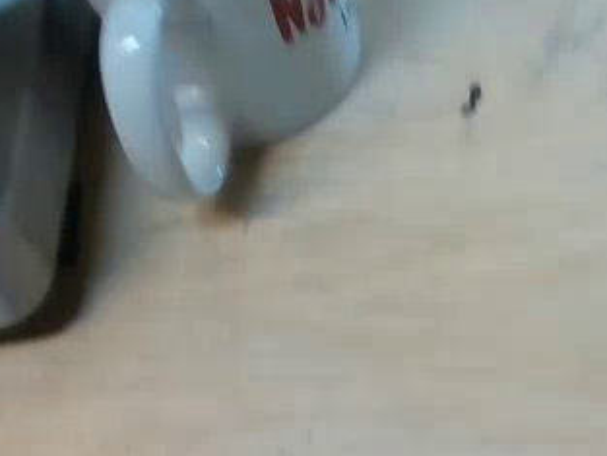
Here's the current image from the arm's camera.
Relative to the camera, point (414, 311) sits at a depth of 13.7 in.
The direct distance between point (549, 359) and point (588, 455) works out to 1.2 in.
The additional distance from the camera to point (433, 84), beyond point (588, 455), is 3.7 in.
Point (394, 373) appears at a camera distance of 13.3 in.
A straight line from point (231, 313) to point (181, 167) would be 1.9 in long.
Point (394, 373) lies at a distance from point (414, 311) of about 0.8 in.
